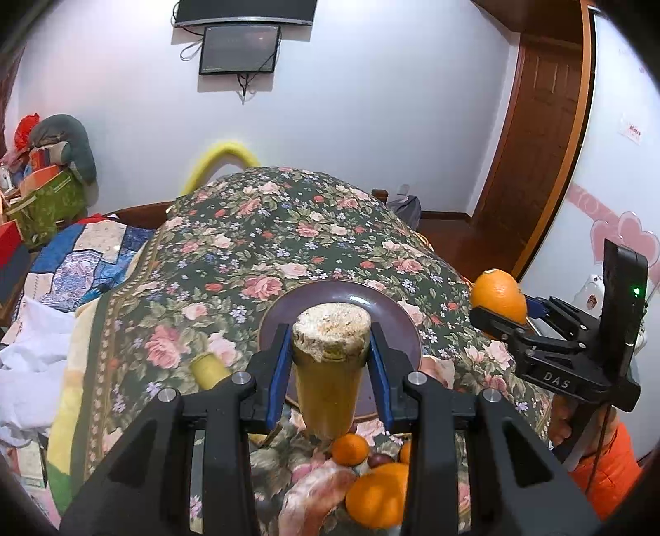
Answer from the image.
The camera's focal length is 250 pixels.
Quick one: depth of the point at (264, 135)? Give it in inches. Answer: Somewhere near 50.0 inches.
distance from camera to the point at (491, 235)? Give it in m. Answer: Maybe 1.937 metres.
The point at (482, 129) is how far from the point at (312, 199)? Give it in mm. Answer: Just about 1966 millimetres.
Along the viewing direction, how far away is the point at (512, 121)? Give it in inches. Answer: It's about 57.6 inches away.
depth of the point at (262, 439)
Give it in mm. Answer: Roughly 189 millimetres from the viewpoint.
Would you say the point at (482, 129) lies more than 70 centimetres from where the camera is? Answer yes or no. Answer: Yes.
